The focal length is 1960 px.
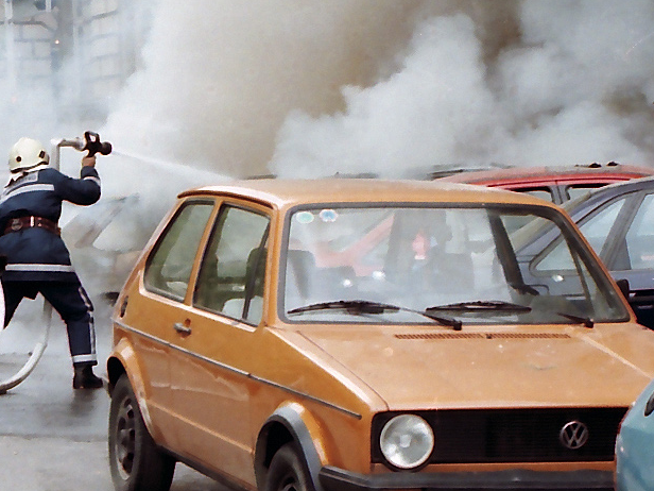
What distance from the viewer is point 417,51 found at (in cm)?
2025

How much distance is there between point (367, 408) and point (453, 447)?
311mm

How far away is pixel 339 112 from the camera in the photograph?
839 inches

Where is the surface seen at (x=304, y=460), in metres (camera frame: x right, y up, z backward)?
(-0.07, -0.69, -6.37)

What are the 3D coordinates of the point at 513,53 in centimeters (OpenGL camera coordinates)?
(189, 194, -1991)

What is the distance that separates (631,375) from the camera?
652 centimetres

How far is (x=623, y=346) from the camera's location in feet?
22.5

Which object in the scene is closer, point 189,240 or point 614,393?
point 614,393

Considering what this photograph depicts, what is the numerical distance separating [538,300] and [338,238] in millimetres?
756

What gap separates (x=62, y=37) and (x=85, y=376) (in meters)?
16.7

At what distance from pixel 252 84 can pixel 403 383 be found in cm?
1578

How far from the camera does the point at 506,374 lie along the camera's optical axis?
6405 mm

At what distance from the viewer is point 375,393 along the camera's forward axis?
612 centimetres

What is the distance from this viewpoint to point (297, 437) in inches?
251

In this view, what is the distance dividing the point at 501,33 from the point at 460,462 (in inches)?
577

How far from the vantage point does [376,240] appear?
722cm

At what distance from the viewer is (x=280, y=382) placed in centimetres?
657

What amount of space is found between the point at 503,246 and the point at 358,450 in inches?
56.6

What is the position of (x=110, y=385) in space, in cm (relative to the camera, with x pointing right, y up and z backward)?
(-93, -60, -847)
